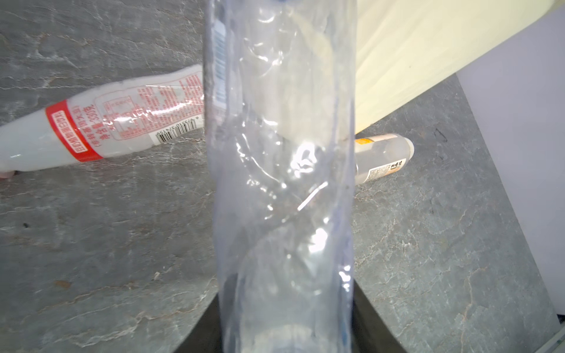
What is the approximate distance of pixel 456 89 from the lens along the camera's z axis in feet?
2.008

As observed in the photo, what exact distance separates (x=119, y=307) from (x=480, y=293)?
1.721ft

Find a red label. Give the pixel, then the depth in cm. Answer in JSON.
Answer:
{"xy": [74, 132], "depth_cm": 14.5}

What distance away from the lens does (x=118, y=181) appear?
7.20 inches

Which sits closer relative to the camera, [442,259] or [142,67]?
[142,67]

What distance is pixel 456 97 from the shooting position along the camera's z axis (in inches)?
23.26

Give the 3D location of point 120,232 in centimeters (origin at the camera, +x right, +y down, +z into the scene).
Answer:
(-14.4, 4.8, 17.2)

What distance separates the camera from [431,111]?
1.609 ft

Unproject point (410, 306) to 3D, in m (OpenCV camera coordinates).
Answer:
(0.173, 0.174, 0.277)

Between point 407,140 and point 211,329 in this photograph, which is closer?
point 211,329

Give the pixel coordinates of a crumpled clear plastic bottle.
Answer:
(281,153)

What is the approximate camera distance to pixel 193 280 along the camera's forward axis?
18.3 centimetres

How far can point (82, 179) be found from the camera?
0.172 meters

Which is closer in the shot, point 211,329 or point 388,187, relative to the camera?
point 211,329

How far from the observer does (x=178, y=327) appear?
0.554 feet

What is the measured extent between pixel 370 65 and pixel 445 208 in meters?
0.361

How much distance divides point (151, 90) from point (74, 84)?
0.330 feet

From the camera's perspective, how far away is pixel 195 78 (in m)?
0.178

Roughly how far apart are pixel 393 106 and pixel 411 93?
0.071ft
